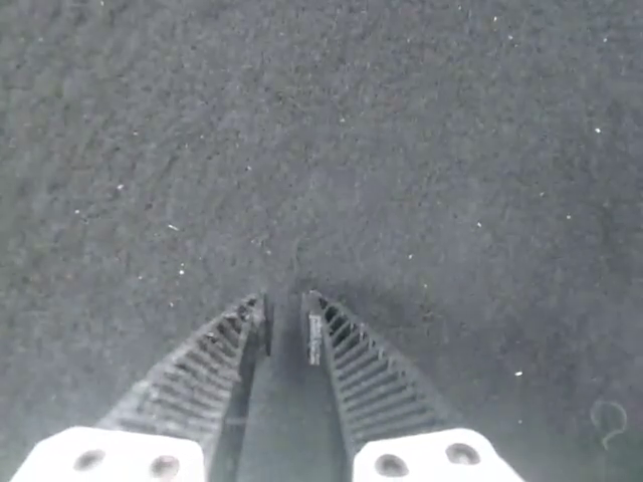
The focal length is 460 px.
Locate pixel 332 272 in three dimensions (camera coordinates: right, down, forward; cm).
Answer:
(0.5, 1.2, 14.3)

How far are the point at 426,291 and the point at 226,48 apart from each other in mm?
99

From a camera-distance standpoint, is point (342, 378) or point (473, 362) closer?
point (342, 378)

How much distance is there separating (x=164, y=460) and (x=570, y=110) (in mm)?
149

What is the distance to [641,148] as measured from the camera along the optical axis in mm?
147

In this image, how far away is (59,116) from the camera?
0.14m

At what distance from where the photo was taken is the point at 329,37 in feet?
0.46

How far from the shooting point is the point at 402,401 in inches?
3.61

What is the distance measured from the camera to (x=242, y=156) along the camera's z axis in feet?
0.46

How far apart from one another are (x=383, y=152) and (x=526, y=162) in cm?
4.6

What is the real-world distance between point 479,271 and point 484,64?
65mm

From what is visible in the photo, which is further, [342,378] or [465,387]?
[465,387]

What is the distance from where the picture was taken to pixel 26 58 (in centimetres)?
14.4

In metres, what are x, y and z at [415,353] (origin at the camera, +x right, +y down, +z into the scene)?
(0.032, 0.038, 0.145)

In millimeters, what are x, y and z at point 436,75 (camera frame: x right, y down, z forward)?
(38, -50, 143)

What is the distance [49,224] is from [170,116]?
48 millimetres

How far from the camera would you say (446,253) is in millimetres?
145

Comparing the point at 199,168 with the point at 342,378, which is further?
the point at 199,168

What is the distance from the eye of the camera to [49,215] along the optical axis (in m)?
0.14

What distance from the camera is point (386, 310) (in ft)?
0.47

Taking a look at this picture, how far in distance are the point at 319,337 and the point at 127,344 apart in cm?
6.3
